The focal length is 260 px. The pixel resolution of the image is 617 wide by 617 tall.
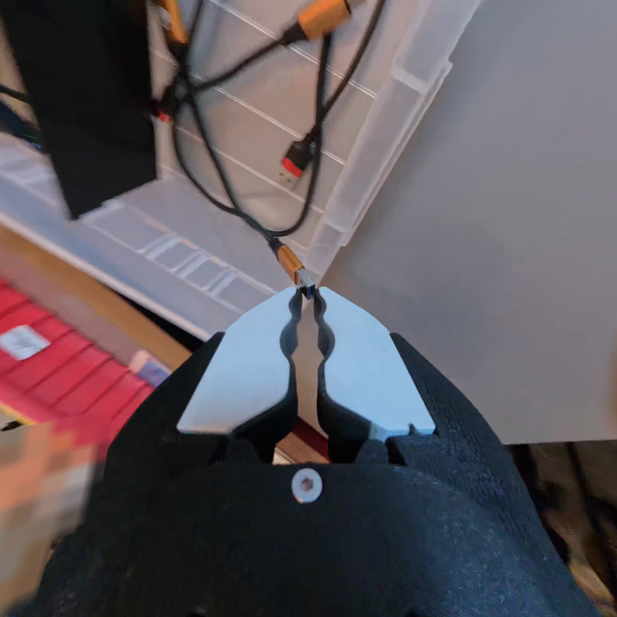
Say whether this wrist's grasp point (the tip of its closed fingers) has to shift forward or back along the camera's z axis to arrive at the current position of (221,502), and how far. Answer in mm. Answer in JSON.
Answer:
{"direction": "back", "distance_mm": 97}

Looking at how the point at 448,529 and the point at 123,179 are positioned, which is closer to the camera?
the point at 448,529

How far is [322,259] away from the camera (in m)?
0.154

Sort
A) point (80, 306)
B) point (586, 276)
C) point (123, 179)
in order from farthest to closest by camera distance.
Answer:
1. point (80, 306)
2. point (123, 179)
3. point (586, 276)

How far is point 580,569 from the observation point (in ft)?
4.769

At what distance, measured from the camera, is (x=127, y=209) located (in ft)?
0.589

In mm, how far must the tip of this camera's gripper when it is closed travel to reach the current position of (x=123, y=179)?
150

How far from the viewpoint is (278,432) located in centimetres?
7.3

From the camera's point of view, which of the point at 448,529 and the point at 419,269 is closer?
the point at 448,529

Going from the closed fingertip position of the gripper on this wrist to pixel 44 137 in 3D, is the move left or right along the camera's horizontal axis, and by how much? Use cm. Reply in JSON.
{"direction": "left", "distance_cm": 12.7}

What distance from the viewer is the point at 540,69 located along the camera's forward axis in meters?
0.109

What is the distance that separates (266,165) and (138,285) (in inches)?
4.44

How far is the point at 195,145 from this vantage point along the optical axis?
0.185m

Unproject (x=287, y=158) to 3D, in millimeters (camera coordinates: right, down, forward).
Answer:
(-13, -93, 161)

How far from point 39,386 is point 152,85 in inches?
14.97

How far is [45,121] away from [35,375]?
0.354 metres

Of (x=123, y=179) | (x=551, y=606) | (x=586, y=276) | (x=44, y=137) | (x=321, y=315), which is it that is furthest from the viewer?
(x=123, y=179)

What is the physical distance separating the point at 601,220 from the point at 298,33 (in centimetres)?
17.8

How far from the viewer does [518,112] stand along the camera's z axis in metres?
0.119

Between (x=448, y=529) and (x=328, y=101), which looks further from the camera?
(x=328, y=101)

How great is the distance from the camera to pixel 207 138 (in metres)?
0.176

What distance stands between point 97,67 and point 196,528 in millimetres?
200

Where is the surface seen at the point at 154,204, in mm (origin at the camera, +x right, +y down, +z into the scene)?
(-113, -76, 190)

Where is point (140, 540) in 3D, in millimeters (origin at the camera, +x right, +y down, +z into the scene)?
(-28, 38, 43)

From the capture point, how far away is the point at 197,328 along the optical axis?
15.0cm

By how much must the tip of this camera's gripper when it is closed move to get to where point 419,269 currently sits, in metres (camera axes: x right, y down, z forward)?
(0.079, -0.019, 0.040)

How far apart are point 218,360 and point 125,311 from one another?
31.6cm
